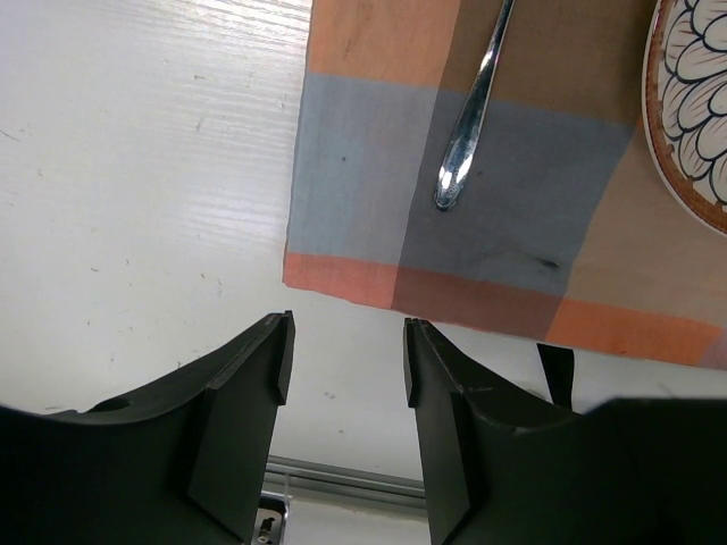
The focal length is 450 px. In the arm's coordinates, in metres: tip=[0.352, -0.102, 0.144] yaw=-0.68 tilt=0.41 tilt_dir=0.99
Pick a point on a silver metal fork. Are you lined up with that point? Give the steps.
Silver metal fork: pixel (466, 136)
Going straight down, the gripper lands at: (364, 207)
Error right in the image ≈ 0.054 m
Error up in the image ≈ 0.041 m
Image right, in the arm's axes = (cos(yaw), sin(yaw)) = (cos(-0.68), sin(-0.68)) = (0.778, -0.629)
Image up, in the arm's axes = (-sin(yaw), cos(yaw)) = (0.629, 0.778)
Move = error right × image right + error up × image up = 0.054 × (0.778, -0.629) + 0.041 × (0.629, 0.778) = (0.068, -0.002) m
Goal = tip + move = (0.352, -0.102) + (0.068, -0.002) = (0.420, -0.104) m
Distance to move = √(0.068² + (-0.002)²) = 0.068 m
Lined up (within 0.02 m)? 0.068 ≥ 0.02, so no
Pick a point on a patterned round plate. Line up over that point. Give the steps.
Patterned round plate: pixel (685, 65)
Going straight down, the gripper lands at: (364, 207)
Error right in the image ≈ 0.150 m
Error up in the image ≈ 0.077 m
Image right, in the arm's axes = (cos(yaw), sin(yaw)) = (cos(-0.68), sin(-0.68)) = (0.778, -0.629)
Image up, in the arm's axes = (-sin(yaw), cos(yaw)) = (0.629, 0.778)
Move = error right × image right + error up × image up = 0.150 × (0.778, -0.629) + 0.077 × (0.629, 0.778) = (0.165, -0.034) m
Goal = tip + move = (0.352, -0.102) + (0.165, -0.034) = (0.517, -0.136) m
Distance to move = √(0.165² + (-0.034)²) = 0.168 m
Already lined up (within 0.02 m)? 0.168 ≥ 0.02, so no
